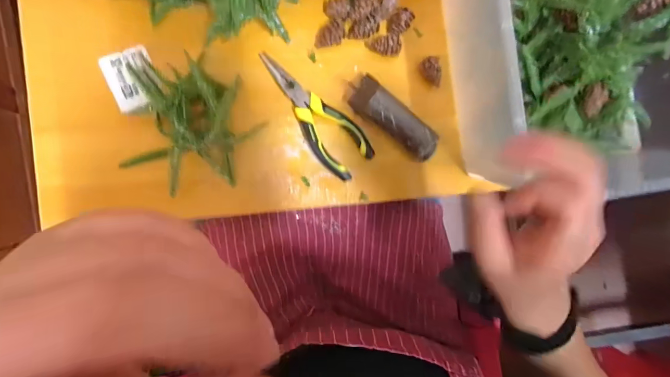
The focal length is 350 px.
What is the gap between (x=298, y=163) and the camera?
40.3 centimetres

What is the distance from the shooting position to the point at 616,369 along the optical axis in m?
1.068

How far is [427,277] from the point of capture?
45.9cm

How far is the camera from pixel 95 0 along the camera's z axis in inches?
14.58

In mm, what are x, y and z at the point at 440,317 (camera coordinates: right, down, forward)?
(137, 167, 456)

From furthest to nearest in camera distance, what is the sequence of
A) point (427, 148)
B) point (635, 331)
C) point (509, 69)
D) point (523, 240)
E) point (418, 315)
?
1. point (635, 331)
2. point (418, 315)
3. point (427, 148)
4. point (509, 69)
5. point (523, 240)

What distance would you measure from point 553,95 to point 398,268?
0.270 meters

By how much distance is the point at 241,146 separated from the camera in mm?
385

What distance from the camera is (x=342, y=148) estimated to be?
411 millimetres

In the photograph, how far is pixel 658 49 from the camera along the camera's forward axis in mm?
334

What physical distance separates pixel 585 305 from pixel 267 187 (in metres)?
1.278

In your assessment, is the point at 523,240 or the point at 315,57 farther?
the point at 315,57

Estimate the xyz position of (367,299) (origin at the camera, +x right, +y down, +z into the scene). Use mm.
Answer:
(44, 150, 474)

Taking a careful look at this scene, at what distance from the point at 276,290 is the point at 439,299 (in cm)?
21.1

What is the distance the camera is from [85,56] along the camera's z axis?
0.376 m

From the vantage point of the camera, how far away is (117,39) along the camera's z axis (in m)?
0.387

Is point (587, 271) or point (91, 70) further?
point (587, 271)

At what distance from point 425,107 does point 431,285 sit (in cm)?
23.1

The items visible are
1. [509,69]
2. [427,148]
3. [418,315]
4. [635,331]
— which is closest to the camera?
[509,69]

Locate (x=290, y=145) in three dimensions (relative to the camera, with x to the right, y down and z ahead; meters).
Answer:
(-0.050, -0.048, 0.402)

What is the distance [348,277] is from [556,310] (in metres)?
0.263

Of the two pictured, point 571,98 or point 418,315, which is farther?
point 418,315

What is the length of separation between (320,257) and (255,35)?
0.276 metres
